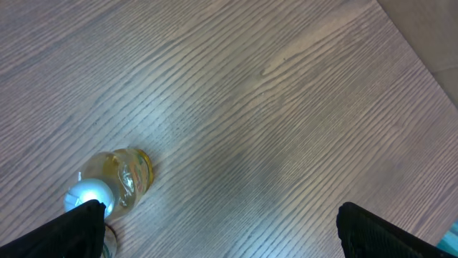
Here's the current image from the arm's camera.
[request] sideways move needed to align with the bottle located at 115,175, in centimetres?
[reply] That's 9.1 cm left.
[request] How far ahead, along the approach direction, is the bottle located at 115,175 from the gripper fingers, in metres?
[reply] It's 0.083 m.
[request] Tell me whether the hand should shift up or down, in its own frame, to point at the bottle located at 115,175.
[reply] Move down.
